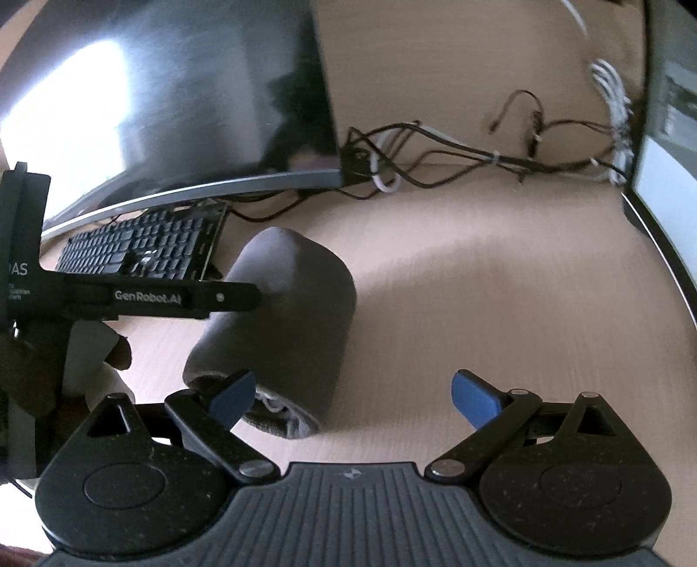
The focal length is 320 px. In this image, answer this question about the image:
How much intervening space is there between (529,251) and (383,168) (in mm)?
197

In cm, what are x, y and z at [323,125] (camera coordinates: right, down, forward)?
(-2.5, -13.9, 24.0)

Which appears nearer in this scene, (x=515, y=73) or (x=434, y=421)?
(x=434, y=421)

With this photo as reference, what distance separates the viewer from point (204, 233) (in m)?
0.350

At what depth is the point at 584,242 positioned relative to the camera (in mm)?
290

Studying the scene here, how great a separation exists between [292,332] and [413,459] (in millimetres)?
113

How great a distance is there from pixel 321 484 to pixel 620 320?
0.296 meters

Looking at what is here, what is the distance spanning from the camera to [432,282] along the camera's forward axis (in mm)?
292

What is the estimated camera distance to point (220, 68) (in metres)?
0.219

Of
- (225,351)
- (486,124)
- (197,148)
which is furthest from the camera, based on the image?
(486,124)

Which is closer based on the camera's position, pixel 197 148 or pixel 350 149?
pixel 197 148

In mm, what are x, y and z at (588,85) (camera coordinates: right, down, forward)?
(306, -276, 275)

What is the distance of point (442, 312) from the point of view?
26.7 centimetres

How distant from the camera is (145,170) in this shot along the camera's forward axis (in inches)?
12.36

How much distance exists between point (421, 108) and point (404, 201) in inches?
5.30

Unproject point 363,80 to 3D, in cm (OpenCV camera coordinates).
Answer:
(1.2, -28.4, 36.3)

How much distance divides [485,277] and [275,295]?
0.190 m

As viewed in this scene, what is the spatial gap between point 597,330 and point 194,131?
0.418 metres

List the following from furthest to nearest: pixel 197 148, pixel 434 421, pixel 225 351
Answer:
pixel 197 148, pixel 434 421, pixel 225 351

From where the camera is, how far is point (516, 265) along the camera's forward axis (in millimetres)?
287

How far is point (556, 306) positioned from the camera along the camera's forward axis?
0.246 metres

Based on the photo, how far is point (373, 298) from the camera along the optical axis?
29.2 cm

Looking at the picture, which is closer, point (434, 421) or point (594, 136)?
point (434, 421)
